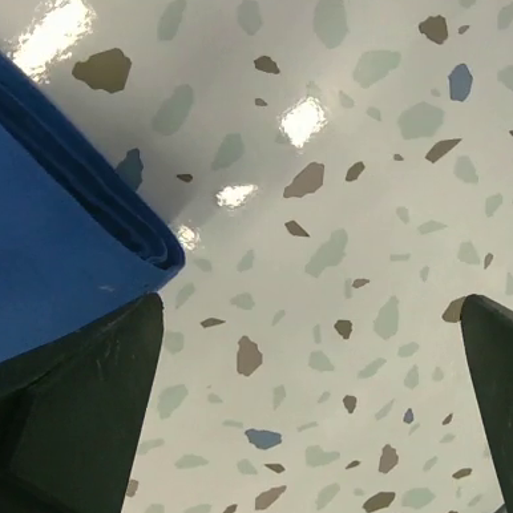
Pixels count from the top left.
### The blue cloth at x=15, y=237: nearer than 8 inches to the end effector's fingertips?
yes

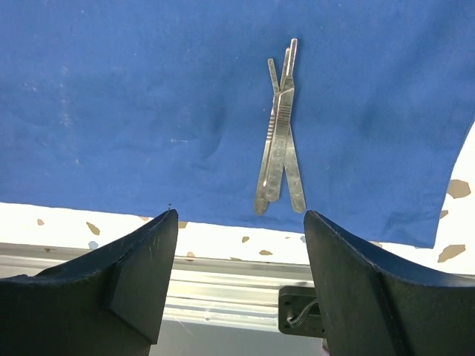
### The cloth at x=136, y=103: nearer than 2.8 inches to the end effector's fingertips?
no

